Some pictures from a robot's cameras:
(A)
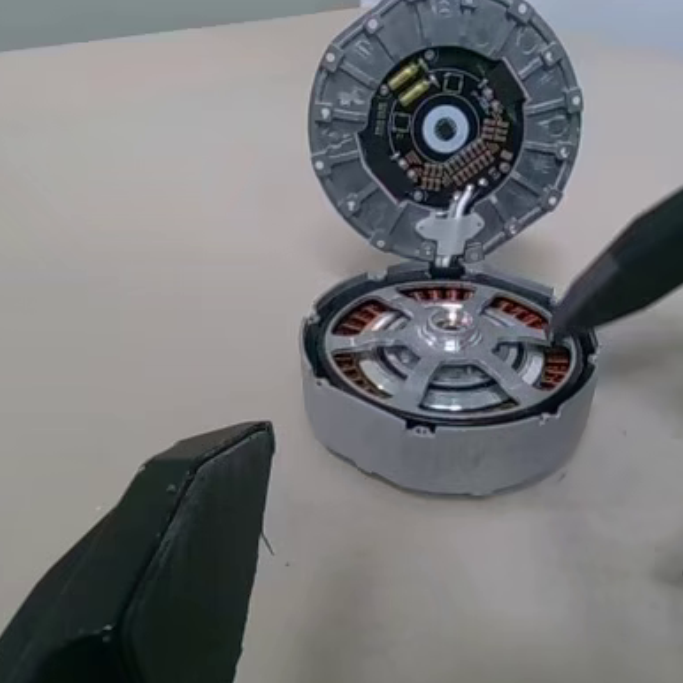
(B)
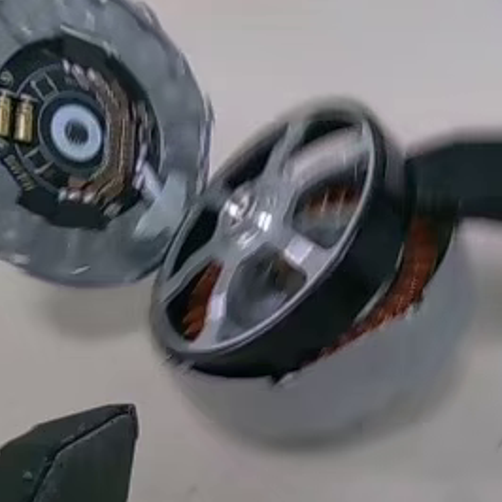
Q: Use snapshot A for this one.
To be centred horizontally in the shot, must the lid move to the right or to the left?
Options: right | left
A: left
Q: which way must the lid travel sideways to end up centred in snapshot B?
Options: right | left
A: right
